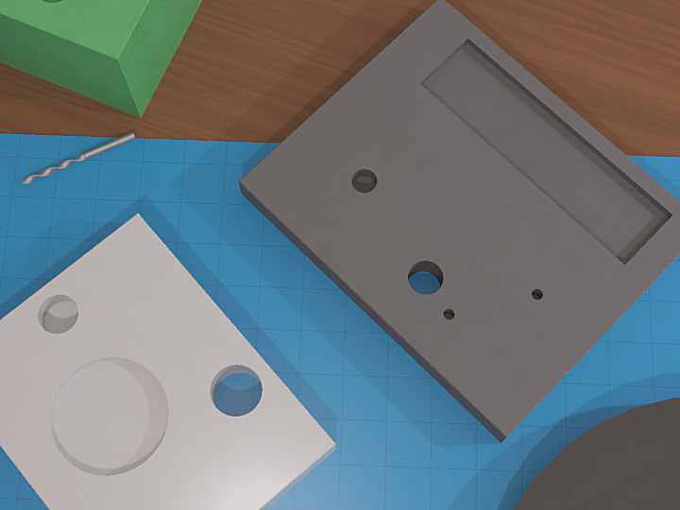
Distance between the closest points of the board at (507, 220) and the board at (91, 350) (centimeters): 4.5
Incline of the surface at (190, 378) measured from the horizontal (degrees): 0
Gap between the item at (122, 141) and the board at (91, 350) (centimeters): 4.3
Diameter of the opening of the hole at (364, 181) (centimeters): 1.2
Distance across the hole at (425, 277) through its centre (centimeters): 1.6
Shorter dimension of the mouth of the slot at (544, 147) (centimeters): 3.4
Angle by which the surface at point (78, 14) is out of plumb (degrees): 90
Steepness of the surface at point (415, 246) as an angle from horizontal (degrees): 0
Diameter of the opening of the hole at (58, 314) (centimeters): 1.8
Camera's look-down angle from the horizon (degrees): 72
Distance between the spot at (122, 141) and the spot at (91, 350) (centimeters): 10.9
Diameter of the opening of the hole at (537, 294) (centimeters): 0.5
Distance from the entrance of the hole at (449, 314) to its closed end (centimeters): 0.8
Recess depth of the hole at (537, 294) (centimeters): 0.9
